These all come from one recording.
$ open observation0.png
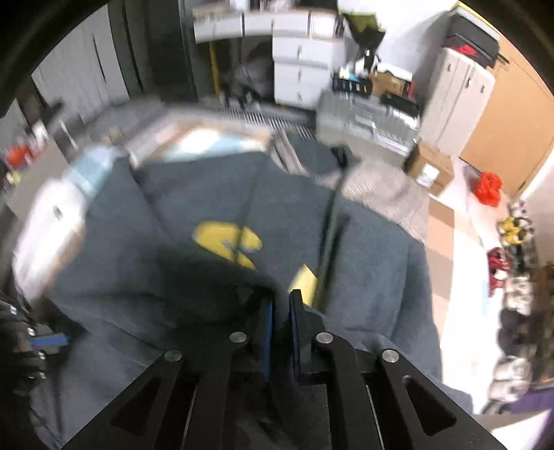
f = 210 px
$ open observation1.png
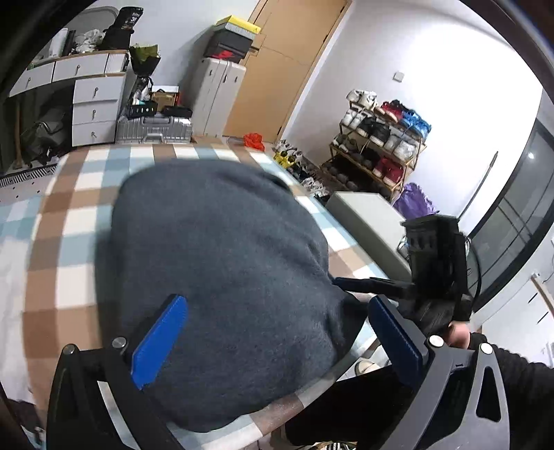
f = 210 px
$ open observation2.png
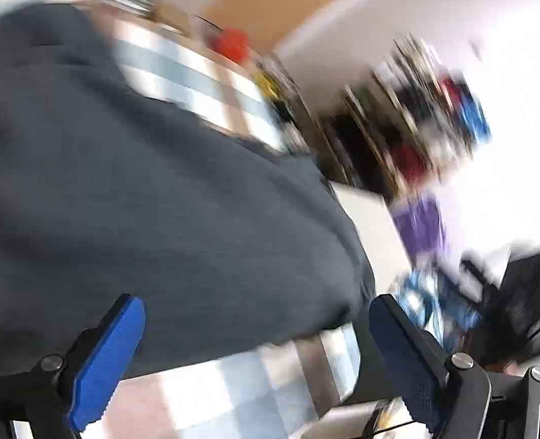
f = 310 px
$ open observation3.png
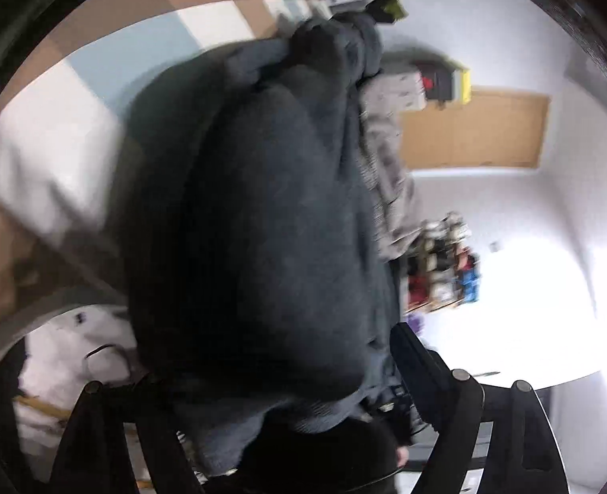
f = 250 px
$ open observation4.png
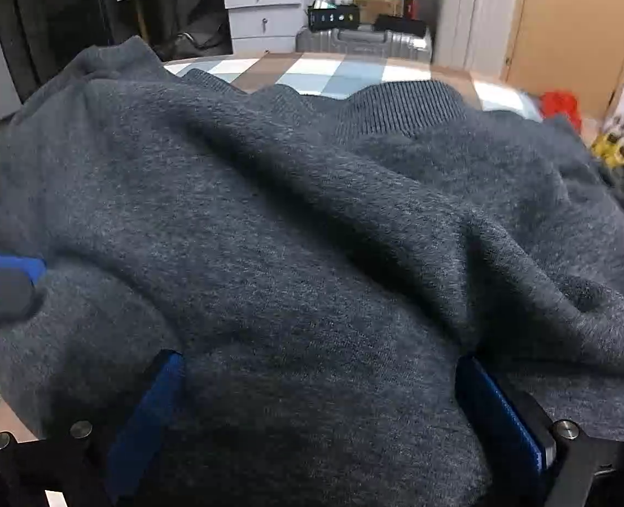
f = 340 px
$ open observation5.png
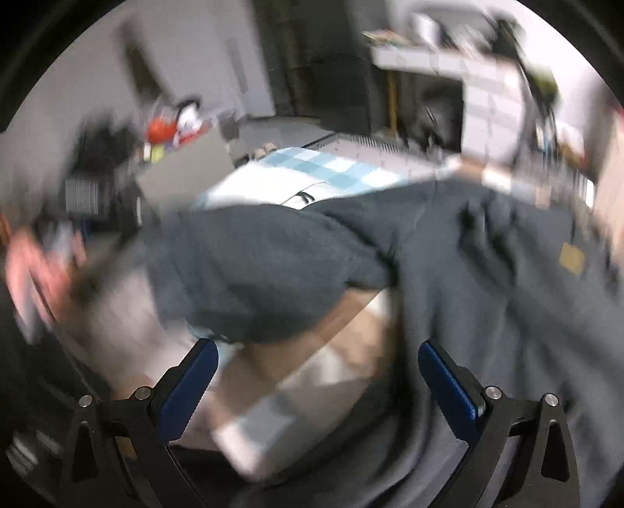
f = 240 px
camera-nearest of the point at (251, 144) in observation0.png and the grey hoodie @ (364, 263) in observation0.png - The grey hoodie @ (364, 263) in observation0.png.
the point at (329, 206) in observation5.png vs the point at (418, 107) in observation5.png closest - The point at (329, 206) in observation5.png.
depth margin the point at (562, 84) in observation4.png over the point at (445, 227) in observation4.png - 1166 mm.
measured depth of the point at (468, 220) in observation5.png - 254 mm.
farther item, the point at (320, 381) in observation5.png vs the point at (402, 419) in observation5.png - The point at (320, 381) in observation5.png.
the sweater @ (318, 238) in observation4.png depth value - 107 mm.
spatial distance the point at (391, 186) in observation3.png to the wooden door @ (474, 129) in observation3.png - 2027 mm.
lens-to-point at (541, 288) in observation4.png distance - 85 mm.
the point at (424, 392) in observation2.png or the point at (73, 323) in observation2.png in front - The point at (424, 392) in observation2.png.
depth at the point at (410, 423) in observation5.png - 118 mm.
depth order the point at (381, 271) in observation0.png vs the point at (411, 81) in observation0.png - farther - The point at (411, 81) in observation0.png.
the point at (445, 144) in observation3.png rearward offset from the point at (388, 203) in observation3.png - 1455 mm.
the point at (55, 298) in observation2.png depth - 171 mm.
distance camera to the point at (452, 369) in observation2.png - 72 mm.
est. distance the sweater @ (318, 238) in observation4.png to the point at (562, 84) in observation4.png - 1972 mm.
